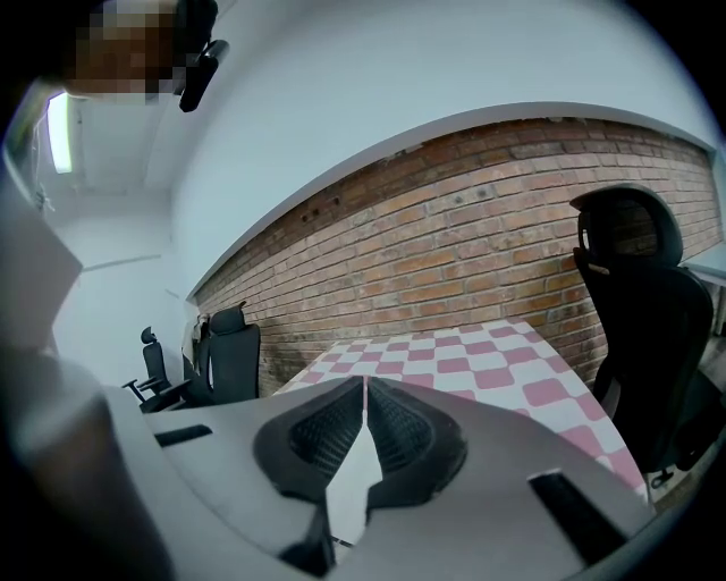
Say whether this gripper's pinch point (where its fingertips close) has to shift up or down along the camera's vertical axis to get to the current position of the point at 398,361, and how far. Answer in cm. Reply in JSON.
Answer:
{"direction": "down", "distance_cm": 16.7}

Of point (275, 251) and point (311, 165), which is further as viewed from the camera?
point (275, 251)

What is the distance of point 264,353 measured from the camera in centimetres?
117.3

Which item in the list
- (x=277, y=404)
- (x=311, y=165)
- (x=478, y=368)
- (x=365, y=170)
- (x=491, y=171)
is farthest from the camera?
(x=365, y=170)

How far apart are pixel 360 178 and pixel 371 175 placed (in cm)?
4.9

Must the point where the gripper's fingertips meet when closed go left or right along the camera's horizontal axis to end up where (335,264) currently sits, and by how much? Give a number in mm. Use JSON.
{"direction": "left", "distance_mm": 121}

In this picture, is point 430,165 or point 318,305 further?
point 318,305

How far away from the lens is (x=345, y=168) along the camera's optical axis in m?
0.535

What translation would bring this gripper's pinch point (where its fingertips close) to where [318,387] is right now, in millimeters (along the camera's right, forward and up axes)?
(-19, -19, -1)

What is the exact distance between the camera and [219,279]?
1289 mm

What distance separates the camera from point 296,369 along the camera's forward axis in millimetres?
1033

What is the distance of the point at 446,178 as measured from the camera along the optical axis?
0.497m

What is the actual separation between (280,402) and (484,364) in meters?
0.459

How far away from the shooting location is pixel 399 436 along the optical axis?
69mm

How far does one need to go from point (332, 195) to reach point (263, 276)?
0.656 meters

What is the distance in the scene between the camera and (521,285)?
1.536 ft

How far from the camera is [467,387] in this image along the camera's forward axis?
309 millimetres

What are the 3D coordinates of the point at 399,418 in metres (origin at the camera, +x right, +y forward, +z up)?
(0.017, 0.071, -0.061)

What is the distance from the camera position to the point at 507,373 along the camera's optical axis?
0.961ft

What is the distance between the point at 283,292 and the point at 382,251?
623 millimetres

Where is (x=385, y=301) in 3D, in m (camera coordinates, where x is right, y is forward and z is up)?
(0.083, 0.685, -0.043)

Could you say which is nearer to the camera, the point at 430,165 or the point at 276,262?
the point at 430,165

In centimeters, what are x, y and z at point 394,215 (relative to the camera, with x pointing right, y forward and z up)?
(11.0, 59.9, 27.9)

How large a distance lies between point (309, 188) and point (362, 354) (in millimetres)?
673

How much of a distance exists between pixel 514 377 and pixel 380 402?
1.259 ft

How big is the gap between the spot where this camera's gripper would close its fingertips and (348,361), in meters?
0.528

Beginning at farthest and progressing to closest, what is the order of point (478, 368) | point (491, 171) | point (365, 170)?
point (365, 170), point (491, 171), point (478, 368)
